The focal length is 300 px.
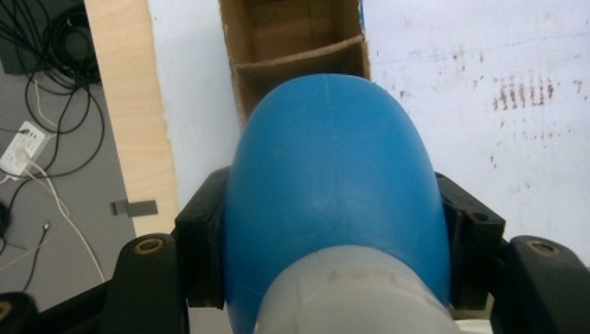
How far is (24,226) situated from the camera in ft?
3.76

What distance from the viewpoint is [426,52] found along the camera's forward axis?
0.37 meters

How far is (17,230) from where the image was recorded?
1.15m

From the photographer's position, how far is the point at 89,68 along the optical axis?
3.347ft

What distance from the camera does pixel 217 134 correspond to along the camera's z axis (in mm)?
399

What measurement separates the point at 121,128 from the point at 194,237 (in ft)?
1.36

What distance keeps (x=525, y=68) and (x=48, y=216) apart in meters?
1.47

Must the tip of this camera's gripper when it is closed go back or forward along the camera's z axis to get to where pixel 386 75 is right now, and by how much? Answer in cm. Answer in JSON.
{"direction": "forward", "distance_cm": 26.4}

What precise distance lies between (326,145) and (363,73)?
0.541 ft

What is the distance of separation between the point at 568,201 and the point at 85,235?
55.00 inches

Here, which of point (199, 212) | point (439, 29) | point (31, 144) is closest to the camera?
point (199, 212)

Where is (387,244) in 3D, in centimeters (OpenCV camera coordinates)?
(2.1, 1.7, 6.8)

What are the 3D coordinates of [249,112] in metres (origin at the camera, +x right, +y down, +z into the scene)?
(-0.037, -0.046, 0.248)

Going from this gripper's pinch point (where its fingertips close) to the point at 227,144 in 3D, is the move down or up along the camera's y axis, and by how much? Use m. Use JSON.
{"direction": "up", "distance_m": 0.039}

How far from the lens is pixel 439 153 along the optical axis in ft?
1.29

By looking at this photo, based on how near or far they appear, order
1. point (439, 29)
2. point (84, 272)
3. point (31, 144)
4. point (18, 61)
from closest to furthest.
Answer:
point (439, 29)
point (18, 61)
point (31, 144)
point (84, 272)

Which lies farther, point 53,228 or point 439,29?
point 53,228

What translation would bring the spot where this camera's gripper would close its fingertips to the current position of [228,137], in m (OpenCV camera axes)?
(-0.097, -0.048, 0.286)

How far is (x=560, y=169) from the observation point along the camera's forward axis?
39.4 centimetres

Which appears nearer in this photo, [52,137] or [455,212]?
[455,212]

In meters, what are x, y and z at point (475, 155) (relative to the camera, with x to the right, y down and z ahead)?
(0.234, -0.017, 0.391)

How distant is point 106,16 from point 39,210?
3.583ft

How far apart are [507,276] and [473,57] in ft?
1.26

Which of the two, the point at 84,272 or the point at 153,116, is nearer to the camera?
the point at 153,116

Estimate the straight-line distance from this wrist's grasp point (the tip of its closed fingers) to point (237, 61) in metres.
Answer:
0.17

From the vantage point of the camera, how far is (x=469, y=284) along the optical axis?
0.254 feet

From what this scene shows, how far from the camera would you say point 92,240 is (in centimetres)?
114.3
